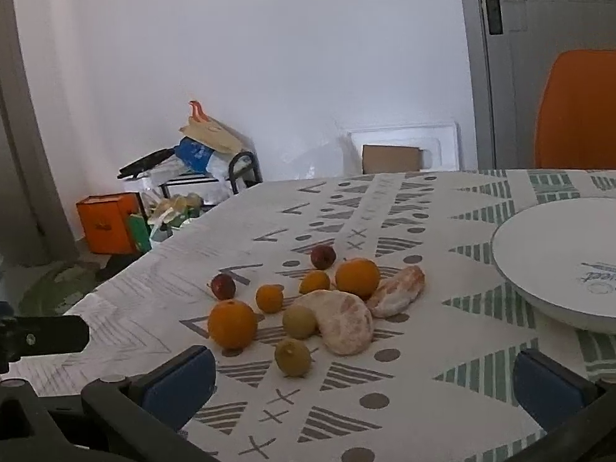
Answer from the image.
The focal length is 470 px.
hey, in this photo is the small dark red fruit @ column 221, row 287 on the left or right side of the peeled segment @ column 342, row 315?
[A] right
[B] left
B
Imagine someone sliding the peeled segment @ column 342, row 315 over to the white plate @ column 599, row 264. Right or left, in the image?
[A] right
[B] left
A
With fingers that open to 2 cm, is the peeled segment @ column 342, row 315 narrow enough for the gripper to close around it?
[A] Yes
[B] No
B
